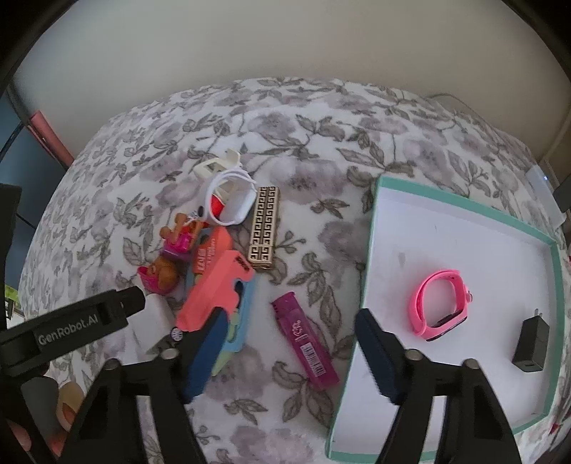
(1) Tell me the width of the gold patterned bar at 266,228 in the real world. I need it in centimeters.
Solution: Approx. 2.3 centimeters
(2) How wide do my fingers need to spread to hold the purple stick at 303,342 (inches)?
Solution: Approx. 0.8 inches
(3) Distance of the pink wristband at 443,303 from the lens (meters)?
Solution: Approx. 0.156 meters
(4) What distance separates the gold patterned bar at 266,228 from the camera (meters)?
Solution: Approx. 0.192 meters
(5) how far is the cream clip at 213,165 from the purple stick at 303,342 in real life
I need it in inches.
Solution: Approx. 8.0 inches
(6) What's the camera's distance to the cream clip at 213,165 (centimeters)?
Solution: Approx. 22.5 centimeters
